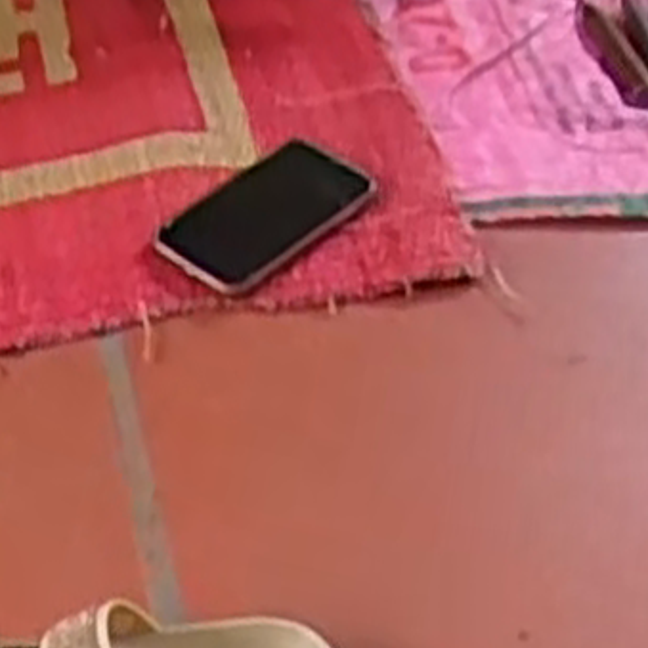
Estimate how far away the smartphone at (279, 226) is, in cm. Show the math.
Edges: (185, 272), (346, 160)
Physical span parallel to the image plane ≈ 12.7 cm
Apparent span = √((346 - 185)² + (272 - 160)²) = 196 px
Focal length ≈ 1490 px
Depth = focal length × physical span / apparent span = 1490 × 12.7 / 196 = 96.5 cm
